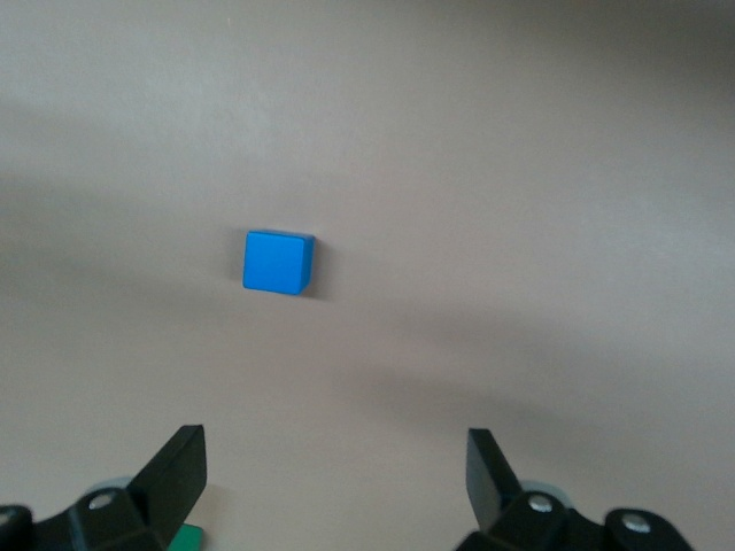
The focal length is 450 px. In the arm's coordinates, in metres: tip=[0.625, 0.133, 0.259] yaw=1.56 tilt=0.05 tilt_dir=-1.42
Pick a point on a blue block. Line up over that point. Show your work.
Blue block: at (279, 257)
Where the gripper would land: (368, 306)
Gap right in the image ~ -0.072 m
Gap up in the image ~ 0.051 m
Image right, in the arm's axes = (cos(yaw), sin(yaw)) = (cos(1.56), sin(1.56)) = (0.011, 1.000)
Image up, in the arm's axes = (-sin(yaw), cos(yaw)) = (-1.000, 0.011)
Move = gap right * image right + gap up * image up = -0.072 * (0.011, 1.000) + 0.051 * (-1.000, 0.011) = (-0.052, -0.071) m
Target = tip + move = (0.625, 0.133) + (-0.052, -0.071) = (0.573, 0.062) m
Length of the move = sqrt((-0.052)**2 + (-0.071)**2) = 0.088 m
Lined up before the move (within 0.02 m)? 0.088 >= 0.02, so no
